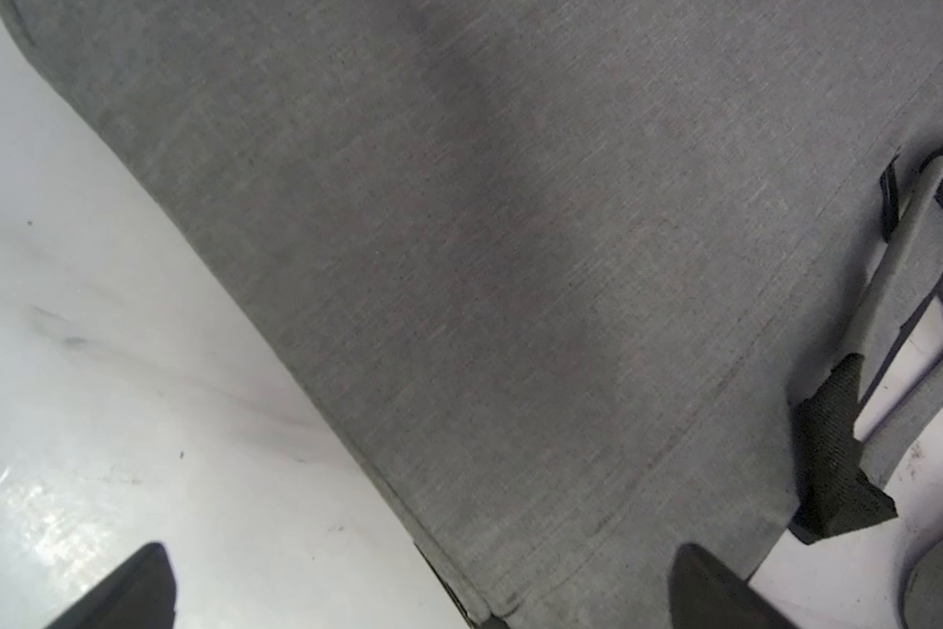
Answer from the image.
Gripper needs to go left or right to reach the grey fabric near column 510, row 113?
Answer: right
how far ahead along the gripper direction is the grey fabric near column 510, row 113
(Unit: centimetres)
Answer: 9.2 cm
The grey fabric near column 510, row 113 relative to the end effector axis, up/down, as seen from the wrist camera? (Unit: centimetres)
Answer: up 6.7 cm
